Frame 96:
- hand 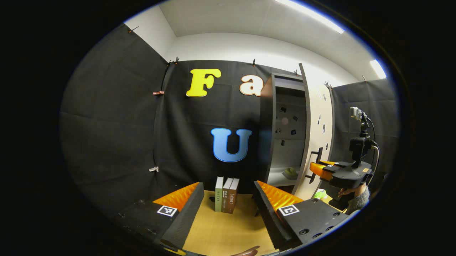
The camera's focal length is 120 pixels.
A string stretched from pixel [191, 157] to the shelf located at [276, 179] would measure 24.8 inches.
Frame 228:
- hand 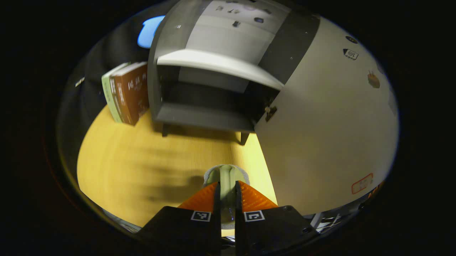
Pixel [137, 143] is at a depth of 12.5 inches.
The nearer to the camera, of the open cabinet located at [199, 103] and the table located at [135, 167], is the table.
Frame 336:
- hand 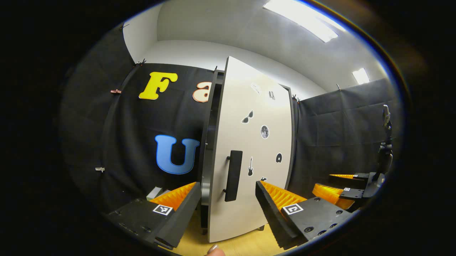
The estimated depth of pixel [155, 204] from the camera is 2.4 inches.
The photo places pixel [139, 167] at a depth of 22.8 inches.
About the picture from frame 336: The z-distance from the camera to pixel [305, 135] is 42.3 inches.
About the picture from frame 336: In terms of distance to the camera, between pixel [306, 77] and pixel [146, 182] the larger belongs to pixel [306, 77].
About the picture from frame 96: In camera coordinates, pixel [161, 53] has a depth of 28.7 inches.
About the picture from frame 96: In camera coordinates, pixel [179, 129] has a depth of 31.4 inches.
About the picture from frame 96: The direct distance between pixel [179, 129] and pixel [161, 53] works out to 35.6 inches.
